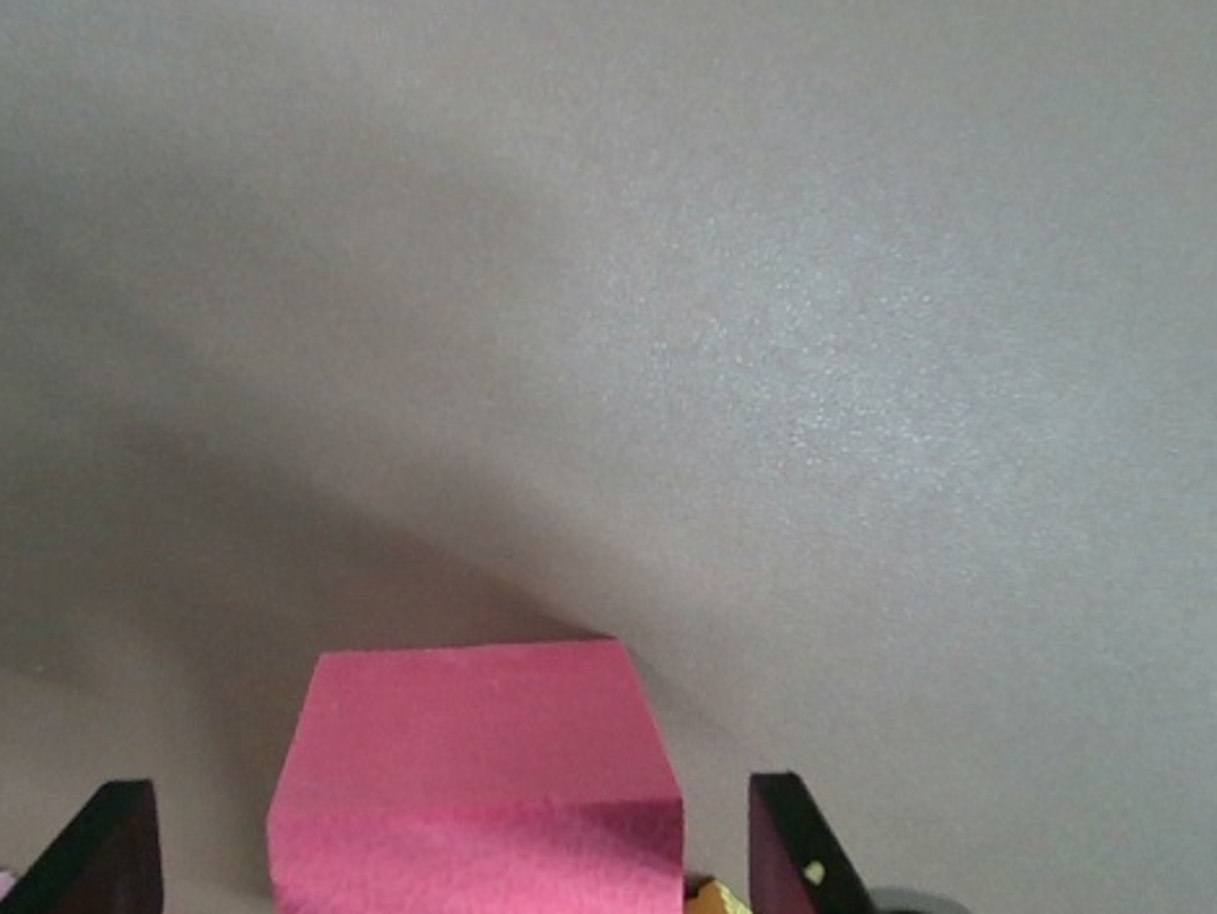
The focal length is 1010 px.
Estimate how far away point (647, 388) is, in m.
0.191
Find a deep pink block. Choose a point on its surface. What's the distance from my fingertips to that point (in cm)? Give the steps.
Where the fingertips would meet: at (456, 790), depth ≈ 16.4 cm
Deep pink block: at (478, 811), depth ≈ 14.0 cm
Forward = object depth - fingertip depth = 14.0 - 16.4 = -2.4 cm
Right of the fingertips ≈ 0.5 cm
Down from the fingertips ≈ -0.6 cm
Distance = √(forward² + right² + down²) = √((-2.4)² + 0.5² + (-0.6)²) = 2.5 cm
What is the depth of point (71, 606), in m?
0.193
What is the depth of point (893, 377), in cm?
19.3
